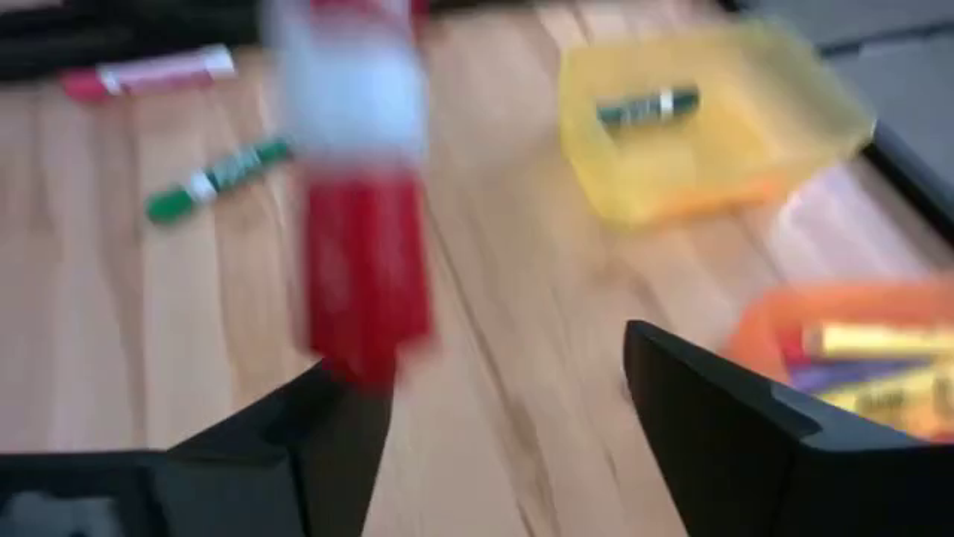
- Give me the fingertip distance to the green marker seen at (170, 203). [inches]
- 11.7 in
